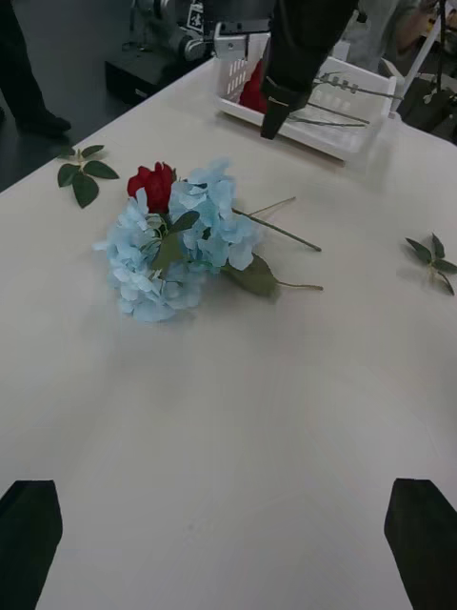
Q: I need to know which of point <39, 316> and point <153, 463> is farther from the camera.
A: point <39, 316>
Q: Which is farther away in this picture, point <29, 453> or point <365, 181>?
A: point <365, 181>
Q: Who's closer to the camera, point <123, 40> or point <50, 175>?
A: point <50, 175>
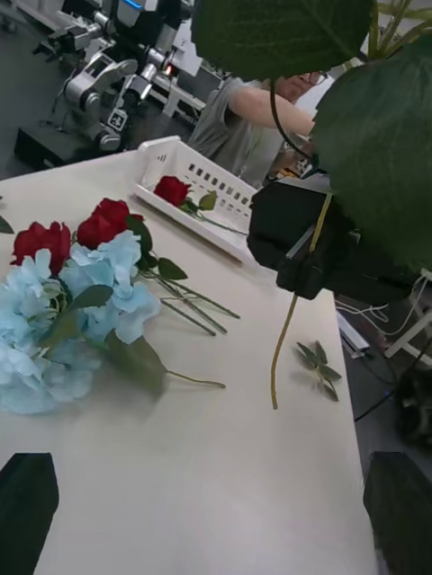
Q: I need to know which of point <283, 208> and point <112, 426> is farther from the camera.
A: point <112, 426>
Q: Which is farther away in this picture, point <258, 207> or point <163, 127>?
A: point <163, 127>
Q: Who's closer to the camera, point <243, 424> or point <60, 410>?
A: point <60, 410>
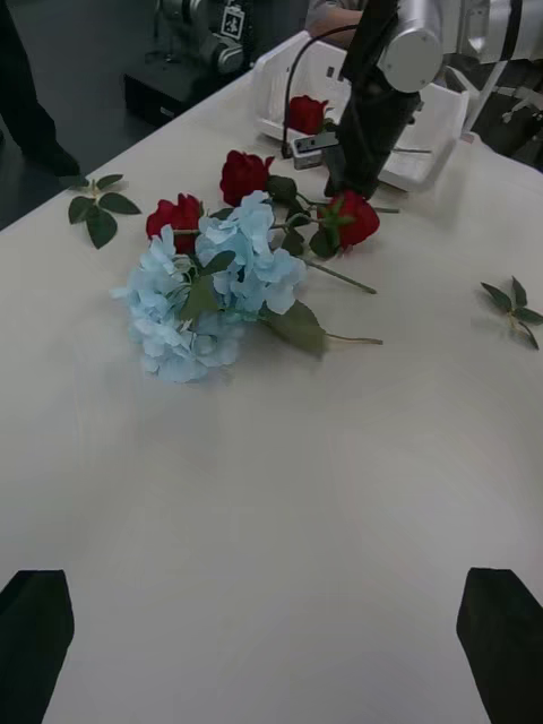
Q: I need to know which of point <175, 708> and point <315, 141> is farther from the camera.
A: point <315, 141>
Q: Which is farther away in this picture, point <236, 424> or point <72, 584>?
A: point <236, 424>
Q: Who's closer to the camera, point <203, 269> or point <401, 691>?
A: point <401, 691>
